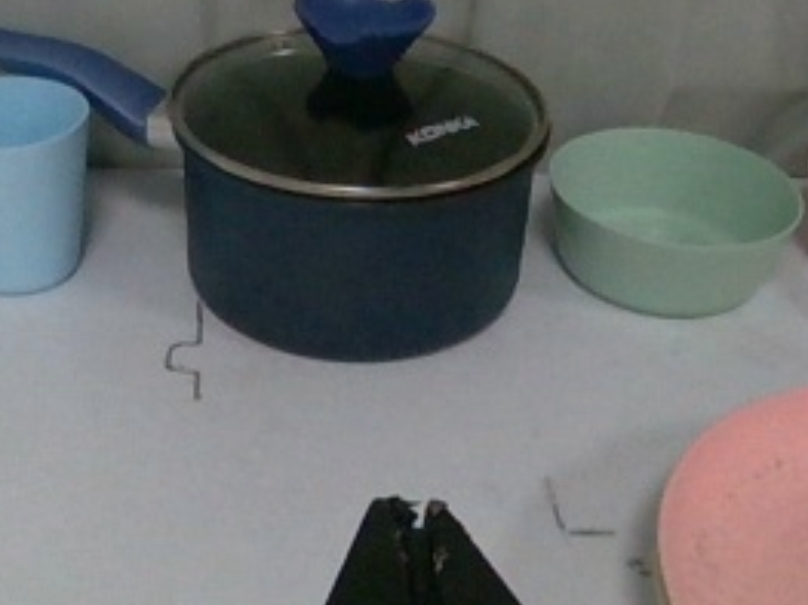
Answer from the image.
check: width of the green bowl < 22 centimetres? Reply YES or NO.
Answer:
YES.
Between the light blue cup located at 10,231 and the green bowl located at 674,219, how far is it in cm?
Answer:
About 33.6 centimetres, straight-line.
